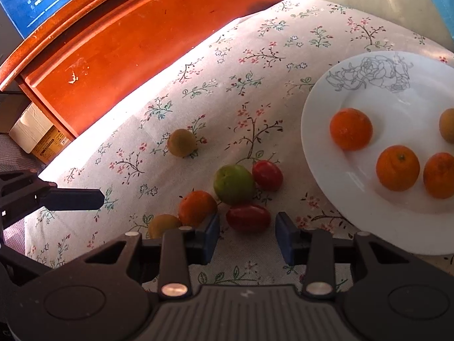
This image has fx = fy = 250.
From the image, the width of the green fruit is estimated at 30 mm.
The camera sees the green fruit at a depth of 168 mm.
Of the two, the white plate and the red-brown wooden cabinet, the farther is the red-brown wooden cabinet.
